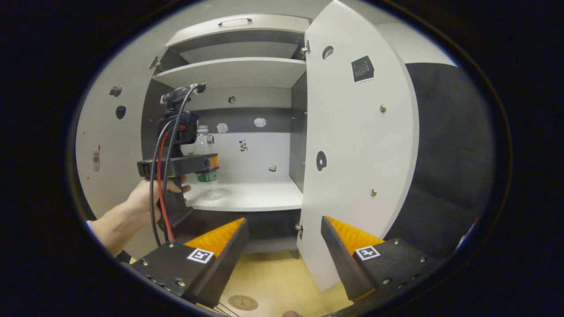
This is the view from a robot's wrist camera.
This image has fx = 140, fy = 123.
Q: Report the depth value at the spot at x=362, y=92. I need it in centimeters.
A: 13.5 cm
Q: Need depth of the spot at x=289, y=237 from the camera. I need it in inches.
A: 18.4 in
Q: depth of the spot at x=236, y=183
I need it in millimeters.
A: 498 mm
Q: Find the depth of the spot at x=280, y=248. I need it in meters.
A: 0.413 m
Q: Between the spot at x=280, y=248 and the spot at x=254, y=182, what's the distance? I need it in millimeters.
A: 302 mm
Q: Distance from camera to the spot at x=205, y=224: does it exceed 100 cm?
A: no
